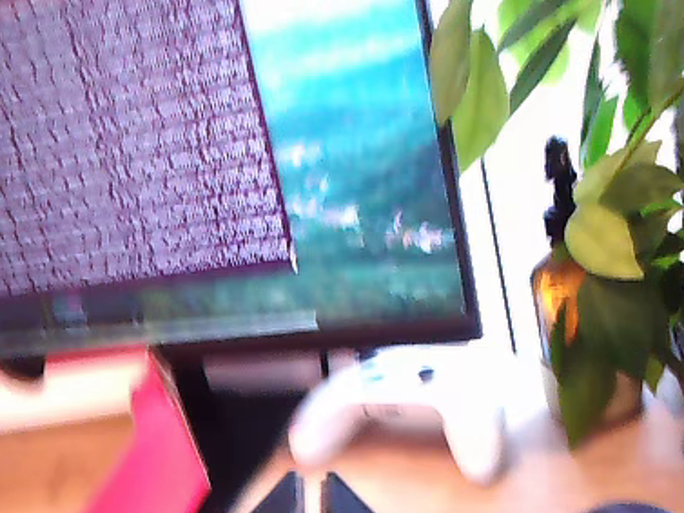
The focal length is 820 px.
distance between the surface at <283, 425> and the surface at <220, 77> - 29.1 cm
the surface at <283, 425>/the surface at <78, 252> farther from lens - the surface at <283, 425>
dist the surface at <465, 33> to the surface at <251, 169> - 13.9 cm
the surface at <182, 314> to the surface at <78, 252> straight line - 8.3 cm
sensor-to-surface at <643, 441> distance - 53.1 cm
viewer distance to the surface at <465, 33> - 43.0 cm
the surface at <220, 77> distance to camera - 47.2 cm
